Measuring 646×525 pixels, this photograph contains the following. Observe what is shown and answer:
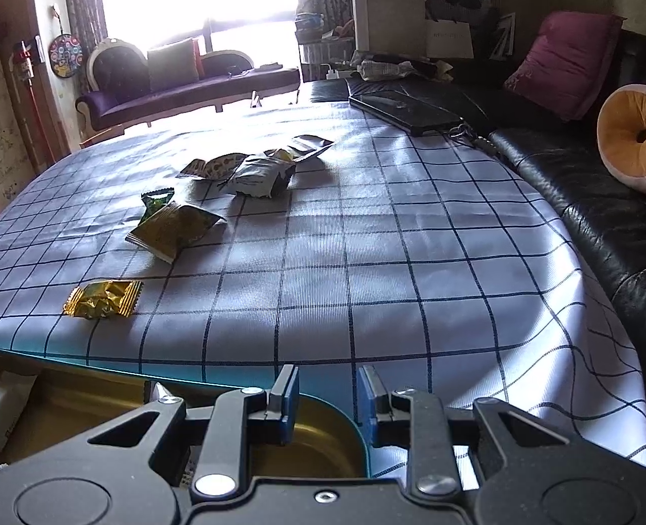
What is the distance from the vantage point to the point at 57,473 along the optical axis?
1.86 inches

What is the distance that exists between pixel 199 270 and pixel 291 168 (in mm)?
138

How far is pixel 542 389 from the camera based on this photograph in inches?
5.15

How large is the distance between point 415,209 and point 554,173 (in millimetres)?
809

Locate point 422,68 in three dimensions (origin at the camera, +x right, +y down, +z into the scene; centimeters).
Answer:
(51.9, -103.7, 176.6)

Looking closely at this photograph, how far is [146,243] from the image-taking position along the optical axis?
0.259 meters

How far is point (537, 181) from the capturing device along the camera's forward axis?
89.4cm

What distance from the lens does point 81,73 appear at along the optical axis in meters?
2.229

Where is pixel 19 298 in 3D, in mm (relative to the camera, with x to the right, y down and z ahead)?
(-262, 26, 246)

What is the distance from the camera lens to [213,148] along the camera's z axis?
1.397 ft

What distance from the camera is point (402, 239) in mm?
260

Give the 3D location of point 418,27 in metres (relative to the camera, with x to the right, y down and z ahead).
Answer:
(0.557, -1.408, 1.885)

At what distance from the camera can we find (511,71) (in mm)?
1803

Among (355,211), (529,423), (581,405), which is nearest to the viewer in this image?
(529,423)

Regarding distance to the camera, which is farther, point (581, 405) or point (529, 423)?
point (581, 405)

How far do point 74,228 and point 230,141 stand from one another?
21.0 centimetres

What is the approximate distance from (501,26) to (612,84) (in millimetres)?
1042

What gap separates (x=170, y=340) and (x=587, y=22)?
1.939 meters

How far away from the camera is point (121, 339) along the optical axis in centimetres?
20.4

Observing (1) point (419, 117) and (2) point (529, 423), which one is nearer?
(2) point (529, 423)

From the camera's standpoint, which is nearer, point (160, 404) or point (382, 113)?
point (160, 404)

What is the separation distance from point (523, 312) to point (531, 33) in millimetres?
2371

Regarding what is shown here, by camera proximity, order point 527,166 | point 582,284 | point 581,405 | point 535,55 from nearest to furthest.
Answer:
point 581,405 → point 582,284 → point 527,166 → point 535,55
